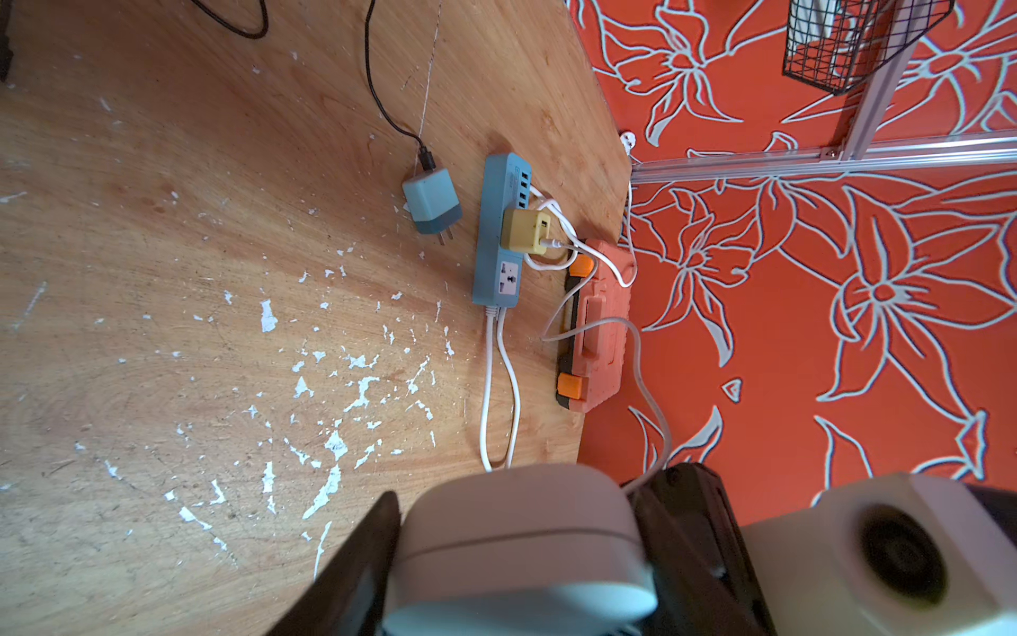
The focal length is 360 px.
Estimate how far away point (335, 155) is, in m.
0.260
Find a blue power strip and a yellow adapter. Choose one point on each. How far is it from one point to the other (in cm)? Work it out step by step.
Blue power strip: at (506, 170), depth ≈ 38.5 cm
Yellow adapter: at (524, 223), depth ≈ 36.8 cm
Gap across the image ≈ 6.0 cm
Depth gap = 38.5 - 36.8 = 1.7 cm
Straight-line distance = √(gap across the image² + depth gap²) = √(6.0² + 1.7²) = 6.2 cm
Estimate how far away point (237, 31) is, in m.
0.201
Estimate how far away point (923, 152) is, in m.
0.628
